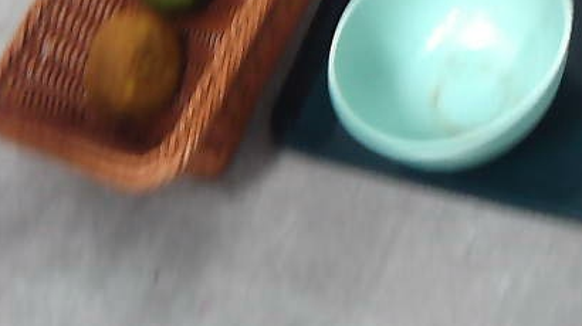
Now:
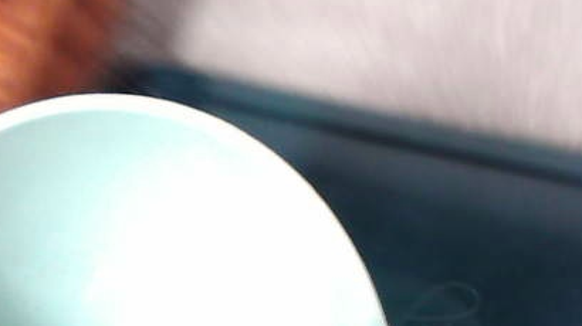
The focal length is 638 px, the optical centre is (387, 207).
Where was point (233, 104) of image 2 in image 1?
out of view
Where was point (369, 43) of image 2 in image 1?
out of view
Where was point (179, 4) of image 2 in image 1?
out of view
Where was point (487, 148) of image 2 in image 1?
out of view
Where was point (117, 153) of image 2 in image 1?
out of view
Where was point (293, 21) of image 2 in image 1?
out of view
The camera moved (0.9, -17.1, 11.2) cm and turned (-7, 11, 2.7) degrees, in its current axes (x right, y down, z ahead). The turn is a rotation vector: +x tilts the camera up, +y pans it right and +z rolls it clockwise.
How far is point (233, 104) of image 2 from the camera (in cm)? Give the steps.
Match in image 1: out of view, so can't triangulate
Depth by eye ≈ 26.6 cm
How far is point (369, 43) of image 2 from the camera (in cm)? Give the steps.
Match in image 1: out of view, so can't triangulate
Depth by eye ≈ 26.3 cm
